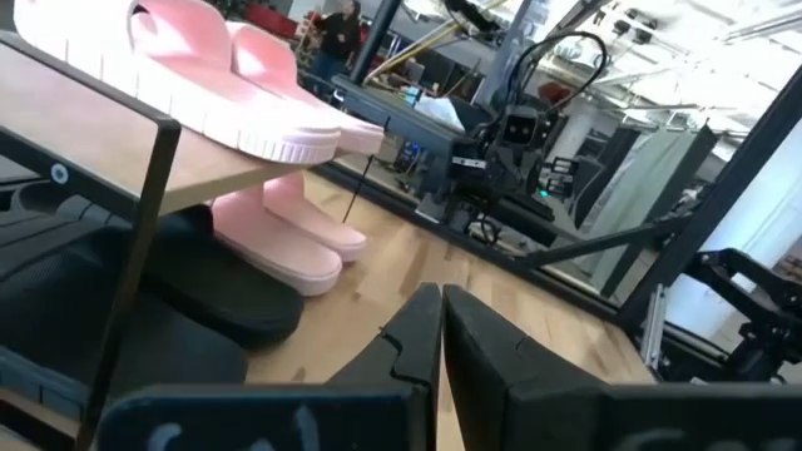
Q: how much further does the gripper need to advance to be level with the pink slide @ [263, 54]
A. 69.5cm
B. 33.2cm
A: B
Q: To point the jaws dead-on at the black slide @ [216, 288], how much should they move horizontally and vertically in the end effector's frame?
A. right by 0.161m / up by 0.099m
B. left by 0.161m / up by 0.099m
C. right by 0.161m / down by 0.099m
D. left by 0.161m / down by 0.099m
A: D
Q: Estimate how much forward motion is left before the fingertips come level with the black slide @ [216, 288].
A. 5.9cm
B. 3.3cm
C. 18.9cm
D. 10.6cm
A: C
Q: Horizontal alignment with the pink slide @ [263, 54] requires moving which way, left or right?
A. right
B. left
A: B
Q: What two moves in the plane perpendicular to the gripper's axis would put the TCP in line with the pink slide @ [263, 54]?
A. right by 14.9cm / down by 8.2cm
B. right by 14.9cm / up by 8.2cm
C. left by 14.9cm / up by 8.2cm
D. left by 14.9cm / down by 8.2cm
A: C
